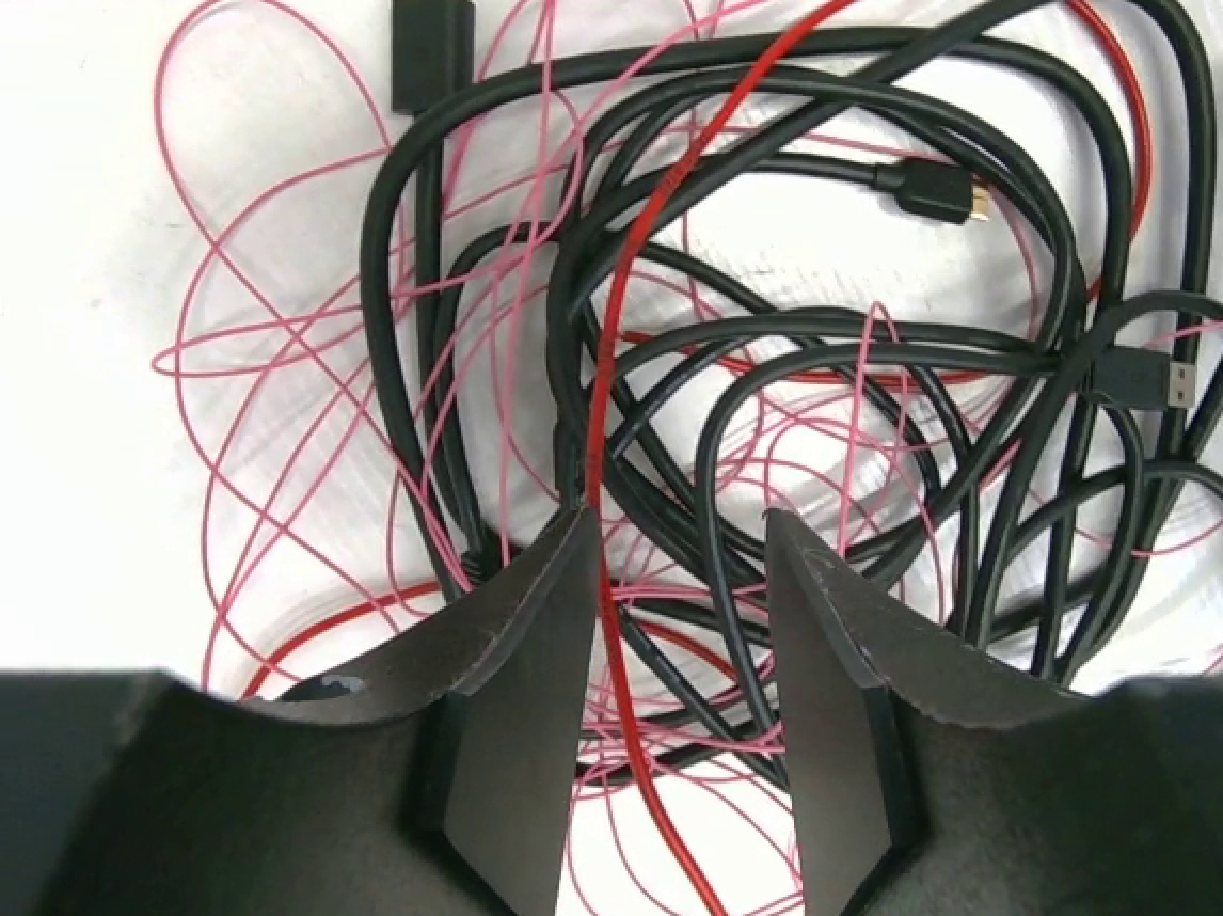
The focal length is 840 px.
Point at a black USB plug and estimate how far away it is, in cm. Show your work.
Position in the image: (434, 13)
Edges: (391, 26), (474, 26)
Size in pixels = 474 − 391 = 83 px
Real size ≈ 2.0 cm
Distance from the camera = focal length × real size ÷ size in pixels = 840 × 2.0 ÷ 83 = 20.2 cm
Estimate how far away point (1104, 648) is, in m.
0.27
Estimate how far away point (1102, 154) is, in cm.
22.3
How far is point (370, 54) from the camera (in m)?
0.21
